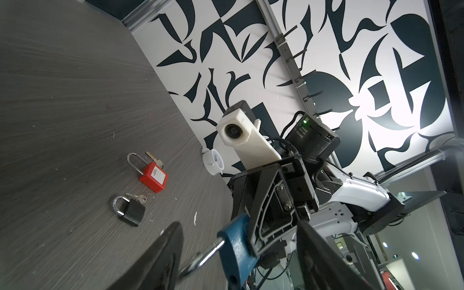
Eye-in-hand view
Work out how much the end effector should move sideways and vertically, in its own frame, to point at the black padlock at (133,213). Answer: left 16.0 centimeters, down 12.1 centimeters
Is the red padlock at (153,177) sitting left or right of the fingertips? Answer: left
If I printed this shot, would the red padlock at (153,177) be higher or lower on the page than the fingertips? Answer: higher
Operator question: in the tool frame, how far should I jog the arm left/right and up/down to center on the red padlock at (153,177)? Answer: left 15.9 centimeters, down 11.5 centimeters
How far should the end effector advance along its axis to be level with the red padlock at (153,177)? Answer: 18.9 centimeters
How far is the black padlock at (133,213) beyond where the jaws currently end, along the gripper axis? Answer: 11.6 centimeters
